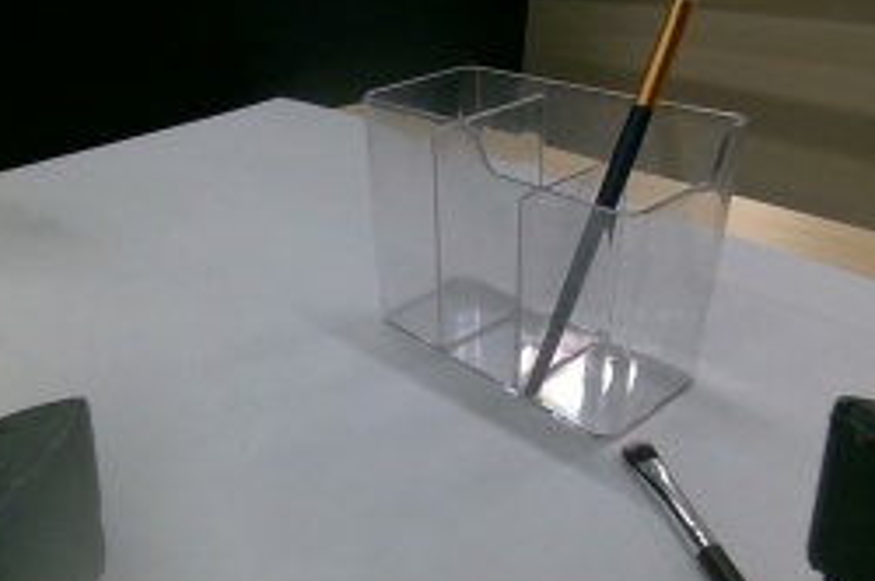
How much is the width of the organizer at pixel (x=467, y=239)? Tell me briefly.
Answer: 12.9 centimetres, roughly.
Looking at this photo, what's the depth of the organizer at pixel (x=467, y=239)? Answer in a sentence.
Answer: Its depth is about 27.3 centimetres.
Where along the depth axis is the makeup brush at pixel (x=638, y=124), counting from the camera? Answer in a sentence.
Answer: It's about 25.7 centimetres away.
